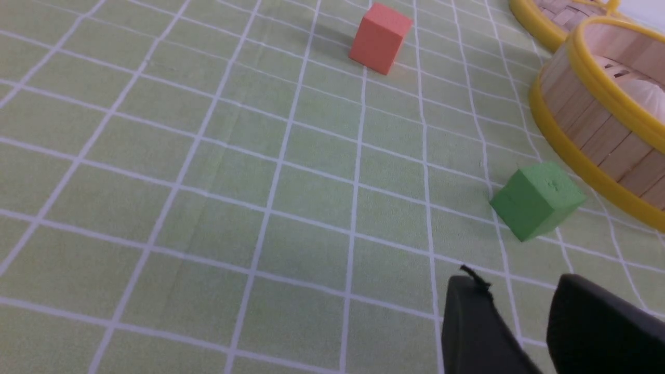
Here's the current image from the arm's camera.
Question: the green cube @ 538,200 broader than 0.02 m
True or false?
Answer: true

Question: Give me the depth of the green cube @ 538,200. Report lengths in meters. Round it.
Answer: roughly 0.28 m

